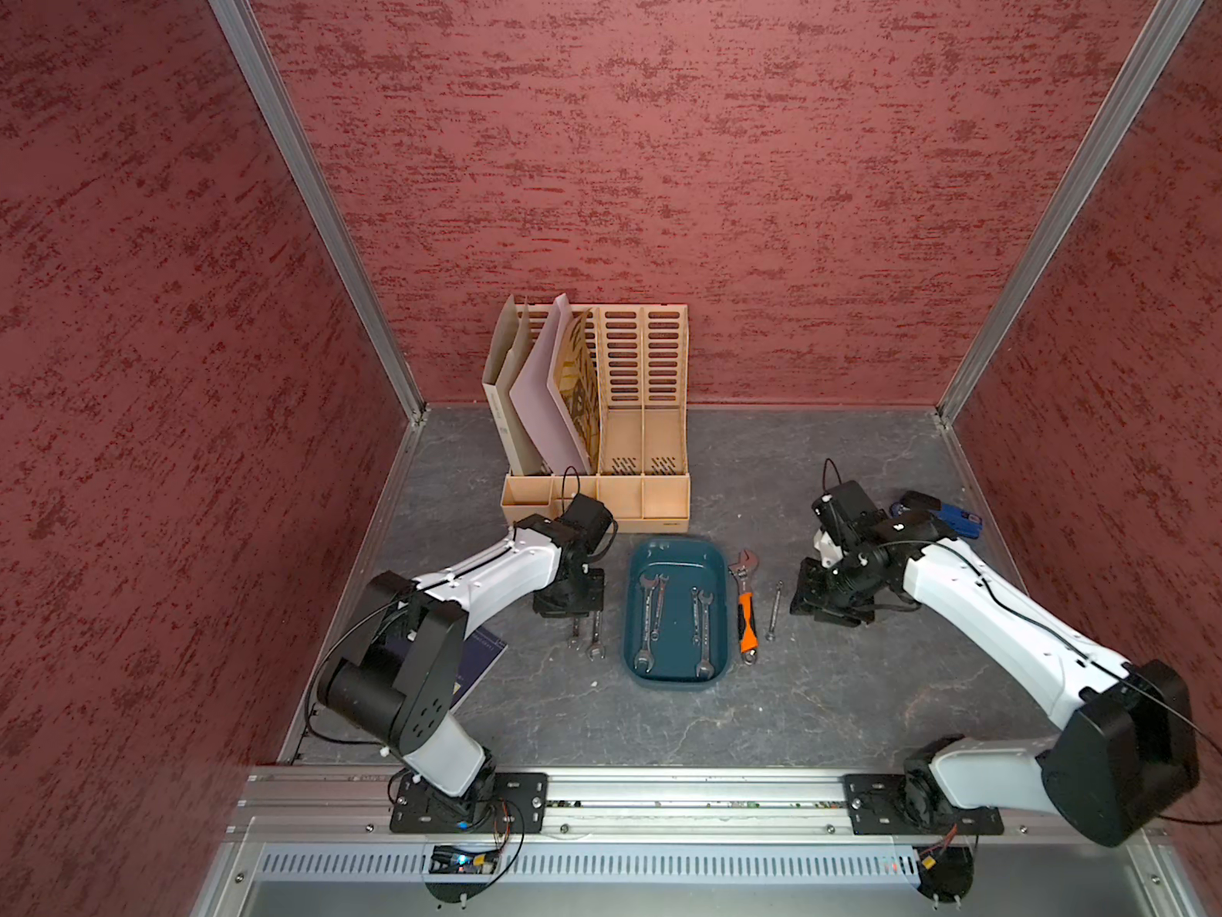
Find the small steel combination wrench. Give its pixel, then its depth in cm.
(770, 636), 90.6 cm
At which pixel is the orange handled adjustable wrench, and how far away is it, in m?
(750, 638), 0.896 m
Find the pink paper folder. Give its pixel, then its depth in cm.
(532, 394), 90.9 cm
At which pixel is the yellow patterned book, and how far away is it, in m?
(575, 332), 0.987 m
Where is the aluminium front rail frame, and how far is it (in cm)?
(606, 848), 74.5 cm
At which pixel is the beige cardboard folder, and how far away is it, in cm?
(500, 373), 85.3 cm
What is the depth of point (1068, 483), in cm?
91.8
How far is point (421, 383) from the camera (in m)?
1.221
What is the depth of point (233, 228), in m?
0.737
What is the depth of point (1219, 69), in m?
0.673
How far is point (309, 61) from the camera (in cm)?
76.6
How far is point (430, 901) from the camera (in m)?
0.697
